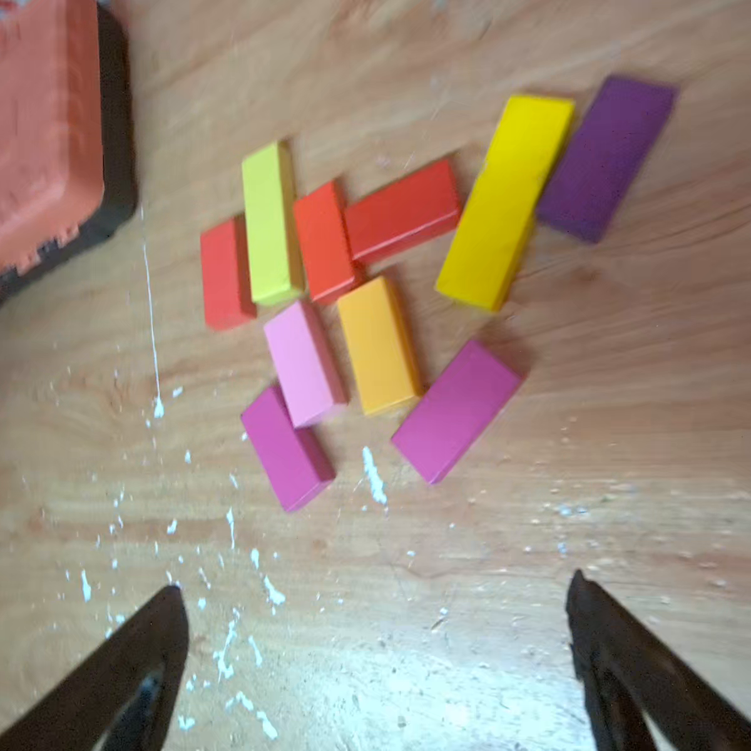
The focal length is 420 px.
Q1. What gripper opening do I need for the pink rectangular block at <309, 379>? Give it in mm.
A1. 34 millimeters, roughly.

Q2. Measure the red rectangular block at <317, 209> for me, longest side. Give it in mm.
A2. Around 64 millimeters, longest side.

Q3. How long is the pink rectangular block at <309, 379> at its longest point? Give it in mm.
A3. Maybe 65 millimeters.

